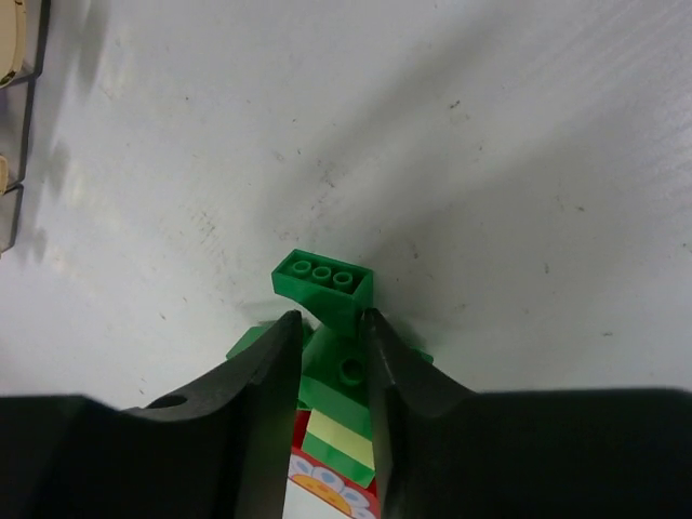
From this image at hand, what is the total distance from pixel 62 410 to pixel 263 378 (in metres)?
0.054

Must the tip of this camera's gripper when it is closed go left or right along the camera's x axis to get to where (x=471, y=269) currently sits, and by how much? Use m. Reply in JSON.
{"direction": "right", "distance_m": 0.042}

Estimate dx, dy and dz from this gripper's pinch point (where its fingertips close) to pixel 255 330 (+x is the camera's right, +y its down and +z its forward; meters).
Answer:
(-0.037, 0.012, 0.046)

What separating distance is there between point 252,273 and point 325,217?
0.052 metres

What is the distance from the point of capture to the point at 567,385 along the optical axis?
13.7cm

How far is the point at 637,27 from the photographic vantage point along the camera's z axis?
0.079 m

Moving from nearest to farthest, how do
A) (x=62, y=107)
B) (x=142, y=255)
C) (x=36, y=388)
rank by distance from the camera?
(x=62, y=107), (x=142, y=255), (x=36, y=388)

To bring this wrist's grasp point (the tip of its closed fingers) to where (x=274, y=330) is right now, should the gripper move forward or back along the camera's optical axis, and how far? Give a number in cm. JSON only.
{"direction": "back", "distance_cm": 2.9}

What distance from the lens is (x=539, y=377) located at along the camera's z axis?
0.140m

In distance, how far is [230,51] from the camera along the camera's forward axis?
0.121 m

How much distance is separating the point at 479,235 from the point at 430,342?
0.050m

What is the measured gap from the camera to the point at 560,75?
3.51 inches

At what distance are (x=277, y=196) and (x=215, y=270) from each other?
0.199ft

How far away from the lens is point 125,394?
1.167 feet

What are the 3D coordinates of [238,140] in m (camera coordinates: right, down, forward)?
(-0.036, -0.040, 0.139)

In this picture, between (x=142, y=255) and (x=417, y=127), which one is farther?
(x=142, y=255)

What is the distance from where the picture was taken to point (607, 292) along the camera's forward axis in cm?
11.2

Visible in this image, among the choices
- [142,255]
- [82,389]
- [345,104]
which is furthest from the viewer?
[82,389]

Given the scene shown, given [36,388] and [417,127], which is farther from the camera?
[36,388]

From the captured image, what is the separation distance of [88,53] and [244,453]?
0.493 feet

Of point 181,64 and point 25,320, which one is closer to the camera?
point 181,64

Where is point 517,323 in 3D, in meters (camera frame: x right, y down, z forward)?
(0.052, 0.019, 0.131)

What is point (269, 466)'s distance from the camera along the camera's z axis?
0.284 feet

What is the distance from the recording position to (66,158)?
191 millimetres

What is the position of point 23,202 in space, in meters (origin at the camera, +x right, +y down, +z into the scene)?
(-0.181, -0.033, 0.235)

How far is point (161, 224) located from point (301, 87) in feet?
0.337

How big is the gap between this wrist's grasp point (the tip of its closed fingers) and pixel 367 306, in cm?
1.2
